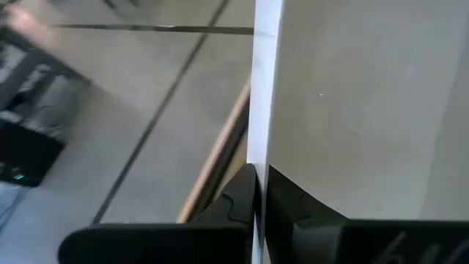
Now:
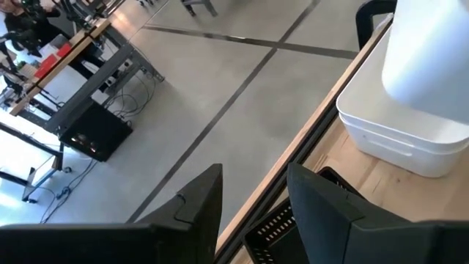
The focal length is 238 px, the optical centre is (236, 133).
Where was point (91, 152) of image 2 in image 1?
[16, 179]
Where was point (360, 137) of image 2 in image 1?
hidden
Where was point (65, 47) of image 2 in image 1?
out of view
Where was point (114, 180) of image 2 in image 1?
[54, 204]
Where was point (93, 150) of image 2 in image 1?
[17, 178]
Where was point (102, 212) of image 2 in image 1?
[46, 243]
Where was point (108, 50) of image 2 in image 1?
[13, 58]
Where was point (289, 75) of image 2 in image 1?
[224, 58]
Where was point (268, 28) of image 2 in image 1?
[195, 13]
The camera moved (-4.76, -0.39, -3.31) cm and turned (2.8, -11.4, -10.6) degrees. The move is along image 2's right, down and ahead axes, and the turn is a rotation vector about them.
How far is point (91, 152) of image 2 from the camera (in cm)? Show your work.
Match in image 1: (16, 179)
Lens distortion: small
Without the rotation = (16, 179) rotated by (-2.8, 11.4, 10.6) degrees = (85, 152)
Disparity in x = 85 - 91 = -6 px, too small to triangulate
Estimated depth ≈ 256.4 cm
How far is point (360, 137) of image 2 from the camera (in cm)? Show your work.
Match in image 1: hidden, so can't triangulate
Estimated depth ≈ 33.8 cm
